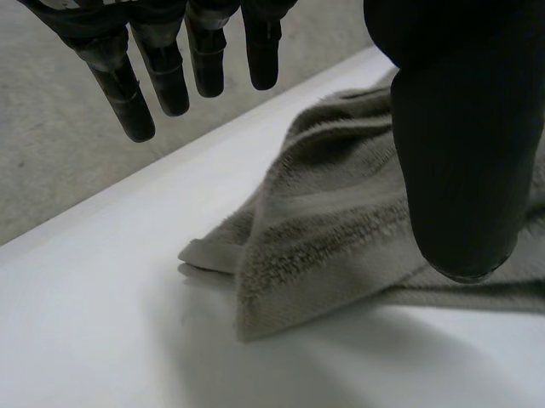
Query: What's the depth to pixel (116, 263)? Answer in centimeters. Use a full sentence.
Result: The depth of pixel (116, 263) is 29.3 cm.
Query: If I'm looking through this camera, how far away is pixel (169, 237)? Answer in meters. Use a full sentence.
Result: Measured from the camera, pixel (169, 237) is 0.296 m away.
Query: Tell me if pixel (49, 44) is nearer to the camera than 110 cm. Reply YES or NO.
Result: YES
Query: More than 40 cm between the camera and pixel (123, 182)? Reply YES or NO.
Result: YES
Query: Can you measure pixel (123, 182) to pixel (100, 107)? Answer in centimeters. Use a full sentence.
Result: The direct distance between pixel (123, 182) and pixel (100, 107) works out to 14.1 cm.
